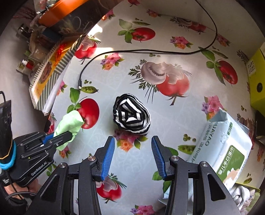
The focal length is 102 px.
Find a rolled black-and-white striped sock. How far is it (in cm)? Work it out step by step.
Location: (131, 115)
Opposite edges: (113, 107), (150, 121)
Size in the image = √((150 - 113)² + (121 - 107)²) = 40 px
True size ≈ 6.5 cm
Depth = focal length × true size / size in the image = 102 × 6.5 / 40 = 16.6 cm
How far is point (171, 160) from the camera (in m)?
0.074
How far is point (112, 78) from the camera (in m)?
0.208
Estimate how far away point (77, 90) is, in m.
0.227
